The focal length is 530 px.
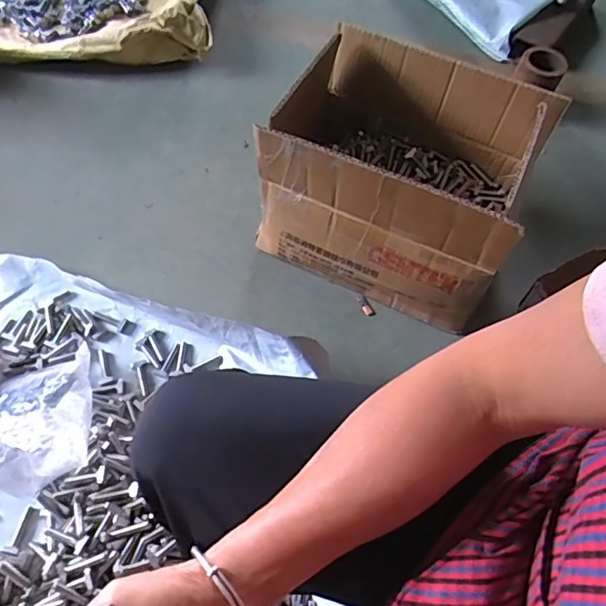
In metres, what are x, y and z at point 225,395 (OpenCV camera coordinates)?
(-0.062, 0.074, 0.426)

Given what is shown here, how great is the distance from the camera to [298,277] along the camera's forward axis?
2.793ft

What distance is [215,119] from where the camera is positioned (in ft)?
3.347

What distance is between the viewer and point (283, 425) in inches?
16.05

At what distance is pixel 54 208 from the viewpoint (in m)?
0.897

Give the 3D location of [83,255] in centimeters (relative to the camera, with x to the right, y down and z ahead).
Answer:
(-34.8, -7.5, 84.1)

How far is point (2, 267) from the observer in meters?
0.828

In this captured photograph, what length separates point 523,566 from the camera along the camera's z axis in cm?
36.3

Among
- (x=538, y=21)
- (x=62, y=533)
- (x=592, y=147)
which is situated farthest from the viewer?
(x=538, y=21)

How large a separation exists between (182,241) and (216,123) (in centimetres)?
27.8

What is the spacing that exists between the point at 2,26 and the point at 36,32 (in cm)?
7.6

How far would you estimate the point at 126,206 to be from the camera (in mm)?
904

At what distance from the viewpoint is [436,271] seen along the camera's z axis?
2.306 feet

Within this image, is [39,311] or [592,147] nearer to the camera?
[39,311]

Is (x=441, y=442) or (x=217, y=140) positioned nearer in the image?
(x=441, y=442)

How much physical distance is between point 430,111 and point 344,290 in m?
0.295

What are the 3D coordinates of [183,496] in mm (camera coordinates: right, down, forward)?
(-89, 143, 392)

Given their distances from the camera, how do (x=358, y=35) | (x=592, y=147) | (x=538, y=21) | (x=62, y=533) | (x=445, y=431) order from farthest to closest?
1. (x=538, y=21)
2. (x=592, y=147)
3. (x=358, y=35)
4. (x=62, y=533)
5. (x=445, y=431)

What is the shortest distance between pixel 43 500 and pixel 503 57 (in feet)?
3.878

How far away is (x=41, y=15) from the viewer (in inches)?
44.42

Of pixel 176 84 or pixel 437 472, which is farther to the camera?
pixel 176 84

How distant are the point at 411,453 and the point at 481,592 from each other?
4.09 inches
